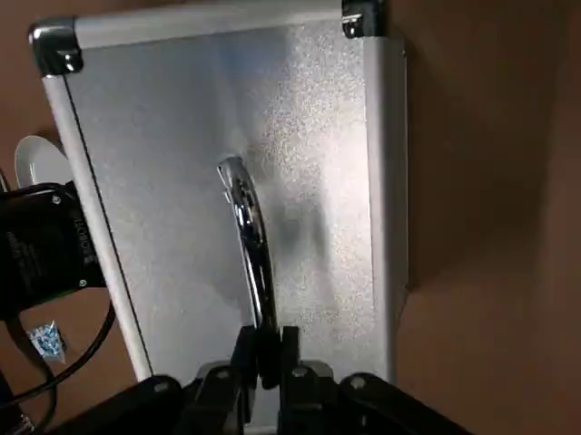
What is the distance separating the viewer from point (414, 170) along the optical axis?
12.26 inches

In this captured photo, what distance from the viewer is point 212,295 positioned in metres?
0.192

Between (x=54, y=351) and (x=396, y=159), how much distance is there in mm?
912

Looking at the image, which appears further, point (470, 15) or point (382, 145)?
point (470, 15)

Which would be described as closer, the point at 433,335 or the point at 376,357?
the point at 376,357

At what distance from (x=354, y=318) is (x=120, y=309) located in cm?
13.3

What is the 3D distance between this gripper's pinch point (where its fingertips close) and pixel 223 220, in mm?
65

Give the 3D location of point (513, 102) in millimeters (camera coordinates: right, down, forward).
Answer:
(166, -87, 262)

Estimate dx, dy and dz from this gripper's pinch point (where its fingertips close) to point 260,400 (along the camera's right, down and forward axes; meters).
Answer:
(-0.009, 0.049, 0.043)

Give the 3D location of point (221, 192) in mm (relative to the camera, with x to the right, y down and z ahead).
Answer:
(-35, -13, 176)

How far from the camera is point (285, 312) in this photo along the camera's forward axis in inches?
7.74

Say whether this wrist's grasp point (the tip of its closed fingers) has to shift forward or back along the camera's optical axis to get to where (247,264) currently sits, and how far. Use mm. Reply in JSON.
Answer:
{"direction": "back", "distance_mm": 20}

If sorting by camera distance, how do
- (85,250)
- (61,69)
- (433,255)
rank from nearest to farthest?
1. (61,69)
2. (85,250)
3. (433,255)

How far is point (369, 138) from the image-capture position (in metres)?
0.162

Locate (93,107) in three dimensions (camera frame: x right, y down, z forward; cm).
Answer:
(-8.9, -5.0, 15.6)

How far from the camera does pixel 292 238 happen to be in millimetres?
180

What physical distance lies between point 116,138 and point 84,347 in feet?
2.435

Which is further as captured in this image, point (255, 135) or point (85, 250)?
point (85, 250)

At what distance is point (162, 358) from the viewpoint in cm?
20.6

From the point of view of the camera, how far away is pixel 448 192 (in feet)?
1.002

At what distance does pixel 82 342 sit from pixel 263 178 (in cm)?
75.8

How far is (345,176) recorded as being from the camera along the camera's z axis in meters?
0.167

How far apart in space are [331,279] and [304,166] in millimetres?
62

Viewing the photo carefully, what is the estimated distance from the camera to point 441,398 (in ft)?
1.252

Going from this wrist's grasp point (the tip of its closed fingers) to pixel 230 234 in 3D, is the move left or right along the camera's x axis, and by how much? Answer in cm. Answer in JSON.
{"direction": "left", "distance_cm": 2.3}

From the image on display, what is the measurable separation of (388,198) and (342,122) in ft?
0.149

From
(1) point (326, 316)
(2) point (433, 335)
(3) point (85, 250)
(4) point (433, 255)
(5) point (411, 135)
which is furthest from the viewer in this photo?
(2) point (433, 335)
